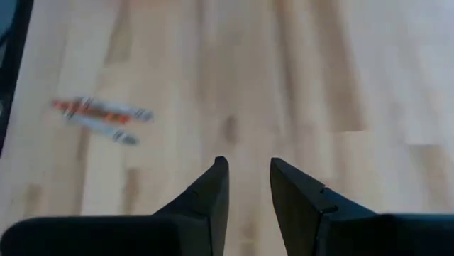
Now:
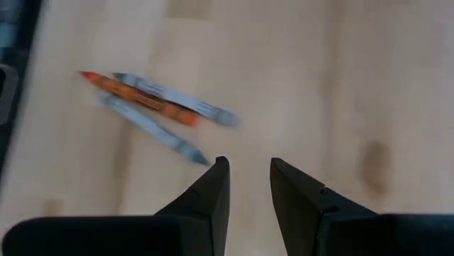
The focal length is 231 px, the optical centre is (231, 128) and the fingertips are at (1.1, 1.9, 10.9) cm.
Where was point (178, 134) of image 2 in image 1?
[117, 128]
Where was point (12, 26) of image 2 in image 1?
out of view
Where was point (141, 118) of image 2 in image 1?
[93, 122]
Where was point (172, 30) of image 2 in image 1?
[110, 71]
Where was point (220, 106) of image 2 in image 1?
[142, 109]
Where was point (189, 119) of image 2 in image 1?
[124, 118]
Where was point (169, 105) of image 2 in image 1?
[110, 113]
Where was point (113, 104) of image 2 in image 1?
[74, 117]
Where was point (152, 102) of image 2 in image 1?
[99, 113]
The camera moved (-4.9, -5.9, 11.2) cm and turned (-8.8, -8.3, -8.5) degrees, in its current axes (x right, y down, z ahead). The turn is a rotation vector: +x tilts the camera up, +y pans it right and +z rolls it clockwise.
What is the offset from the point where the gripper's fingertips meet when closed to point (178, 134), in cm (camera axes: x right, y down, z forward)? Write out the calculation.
Match in image 1: (117, 128)
Lens distortion: small
Corrected for the turn = (117, 128) rotated by (8.8, 8.3, 8.5) degrees = (158, 79)
Shift in y = 79 - 134 = -55 px
Pixels from centre = 79 - 128 = -49 px
Depth = (focal length * move down - pixels from centre * move ahead) / shift = (231 * (-5.9) - (-49) * 11.2) / (-55) = (-1362.9 - (-548.8)) / (-55) = -814.1 / (-55) = 14.8 cm
Right of the camera = (x - centre x) * depth / focal length = (178 - 231) * 14.8 / 231 = -3.4 cm
Down from the camera = (y - centre y) * depth / focal length = (134 - 128) * 14.8 / 231 = 0.4 cm
Offset = (right, down, depth) - fingertips = (-3.4, 0.4, 14.8) - (1.1, 1.9, 10.9) = (-4.5, -1.5, 3.9) cm
Between the fingers? no
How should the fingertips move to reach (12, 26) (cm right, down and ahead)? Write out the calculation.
Match in image 1: out of view, so can't triangulate
Depth ~ 17.8 cm
Right of the camera ~ -17.1 cm
Down from the camera ~ -7.9 cm
Offset = (right, down, depth) - fingertips = (-17.1, -7.9, 17.8) - (1.1, 1.9, 10.9) = (-18.2, -9.8, 6.9) cm
Between the fingers? no
